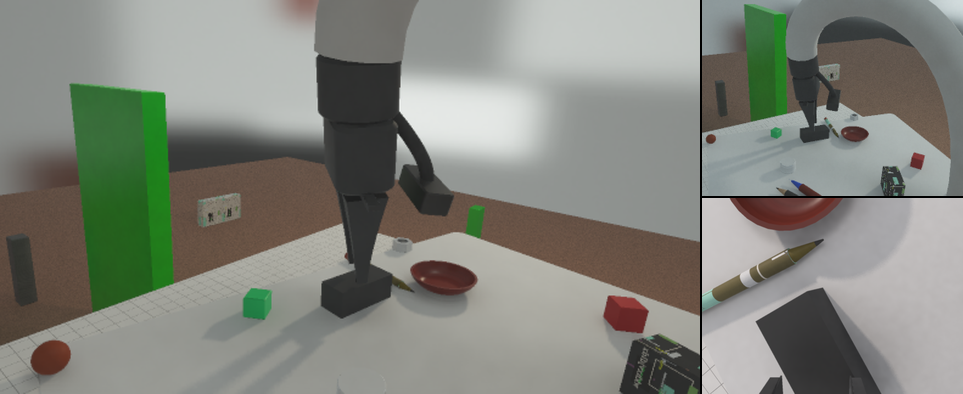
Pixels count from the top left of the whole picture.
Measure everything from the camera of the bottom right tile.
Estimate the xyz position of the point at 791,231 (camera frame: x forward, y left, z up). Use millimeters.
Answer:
(130, 26, 41)

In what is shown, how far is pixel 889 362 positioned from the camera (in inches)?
4.90

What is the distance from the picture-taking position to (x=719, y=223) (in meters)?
0.14

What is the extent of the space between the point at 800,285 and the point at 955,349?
0.323 feet

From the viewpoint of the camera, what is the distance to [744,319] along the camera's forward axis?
0.472ft

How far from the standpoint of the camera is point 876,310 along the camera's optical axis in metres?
0.12

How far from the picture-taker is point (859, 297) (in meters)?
0.12

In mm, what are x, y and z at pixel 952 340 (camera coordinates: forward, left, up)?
(115, -67, -25)

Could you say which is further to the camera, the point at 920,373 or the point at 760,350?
the point at 760,350

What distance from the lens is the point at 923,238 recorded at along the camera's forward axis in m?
0.11

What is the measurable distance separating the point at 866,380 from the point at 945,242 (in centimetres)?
8.7

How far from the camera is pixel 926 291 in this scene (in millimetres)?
116

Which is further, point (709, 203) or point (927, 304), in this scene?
point (709, 203)

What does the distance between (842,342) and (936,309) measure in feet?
0.18

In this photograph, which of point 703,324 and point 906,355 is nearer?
point 906,355

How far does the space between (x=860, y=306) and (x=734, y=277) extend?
0.08 metres

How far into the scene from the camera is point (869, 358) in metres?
0.13
